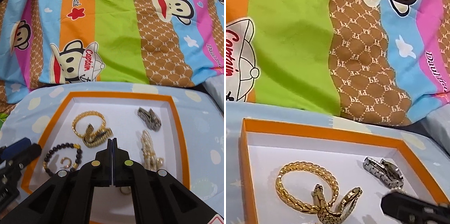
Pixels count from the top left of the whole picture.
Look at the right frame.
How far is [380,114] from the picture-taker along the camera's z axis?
16.66 inches

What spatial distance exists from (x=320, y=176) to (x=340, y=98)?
191mm

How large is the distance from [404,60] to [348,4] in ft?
0.550

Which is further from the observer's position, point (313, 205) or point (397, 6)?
point (397, 6)

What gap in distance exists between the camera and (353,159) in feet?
0.918

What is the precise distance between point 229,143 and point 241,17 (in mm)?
218

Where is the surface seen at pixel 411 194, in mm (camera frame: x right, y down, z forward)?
(92, 90, 269)

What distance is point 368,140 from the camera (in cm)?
29.1

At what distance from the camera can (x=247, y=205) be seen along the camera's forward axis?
155 mm

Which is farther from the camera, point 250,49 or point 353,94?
point 353,94

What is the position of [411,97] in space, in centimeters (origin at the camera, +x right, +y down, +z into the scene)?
(14.3, -3.3, 45.4)

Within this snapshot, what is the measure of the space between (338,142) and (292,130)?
58 mm

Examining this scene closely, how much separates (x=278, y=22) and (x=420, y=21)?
412 mm

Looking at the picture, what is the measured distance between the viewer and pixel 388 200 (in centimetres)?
18.2

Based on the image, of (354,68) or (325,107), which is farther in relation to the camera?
(354,68)

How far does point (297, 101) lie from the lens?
38.2cm

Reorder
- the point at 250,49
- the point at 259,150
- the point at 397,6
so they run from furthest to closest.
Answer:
1. the point at 397,6
2. the point at 250,49
3. the point at 259,150

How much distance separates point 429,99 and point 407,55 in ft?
0.362

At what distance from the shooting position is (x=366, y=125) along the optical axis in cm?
39.0

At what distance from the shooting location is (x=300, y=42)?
0.391 metres

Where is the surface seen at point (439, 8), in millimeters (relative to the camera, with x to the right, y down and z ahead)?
(323, -320, 647)

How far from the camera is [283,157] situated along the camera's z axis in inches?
9.14

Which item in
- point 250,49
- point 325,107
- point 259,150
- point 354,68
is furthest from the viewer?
point 354,68
